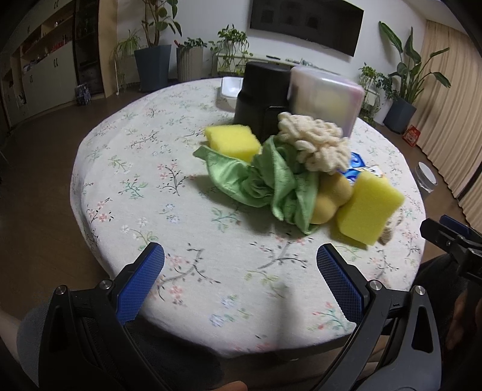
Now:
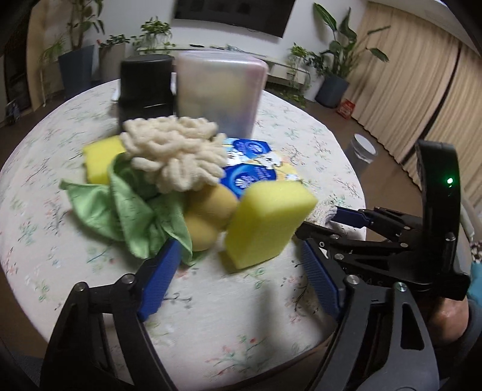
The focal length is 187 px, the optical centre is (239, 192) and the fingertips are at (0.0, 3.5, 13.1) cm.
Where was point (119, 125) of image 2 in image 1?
[240, 117]
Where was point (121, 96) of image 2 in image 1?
[246, 92]
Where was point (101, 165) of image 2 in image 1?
[234, 144]
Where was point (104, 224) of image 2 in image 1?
[238, 191]
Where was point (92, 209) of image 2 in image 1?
[228, 177]
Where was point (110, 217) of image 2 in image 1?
[245, 186]
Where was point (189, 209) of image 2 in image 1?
[321, 187]
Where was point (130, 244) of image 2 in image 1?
[273, 207]
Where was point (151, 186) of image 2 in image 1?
[299, 164]
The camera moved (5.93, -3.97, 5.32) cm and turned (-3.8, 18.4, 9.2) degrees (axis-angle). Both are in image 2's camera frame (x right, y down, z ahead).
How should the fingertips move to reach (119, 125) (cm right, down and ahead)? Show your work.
In image 1: (240, 117)
Lens distortion: too large to triangulate
Estimated depth ≈ 20.4 cm
Right of the camera ≈ -16.3 cm
Down from the camera ≈ -9.1 cm
From the fingertips = (right, down, depth) - fingertips = (-16.3, -9.1, 20.4) - (0.0, 3.5, 13.1) = (-16.3, -12.6, 7.3) cm
If I closed now, would that point be between the fingertips? no
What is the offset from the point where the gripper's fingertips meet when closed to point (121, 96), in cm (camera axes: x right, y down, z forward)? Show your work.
In image 1: (246, 92)
Lens distortion: too large to triangulate
Estimated depth ≈ 17.4 cm
Right of the camera ≈ -14.6 cm
Down from the camera ≈ -11.8 cm
From the fingertips = (right, down, depth) - fingertips = (-14.6, -11.8, 17.4) - (0.0, 3.5, 13.1) = (-14.6, -15.3, 4.3) cm
If I closed now, would that point be between the fingertips? no
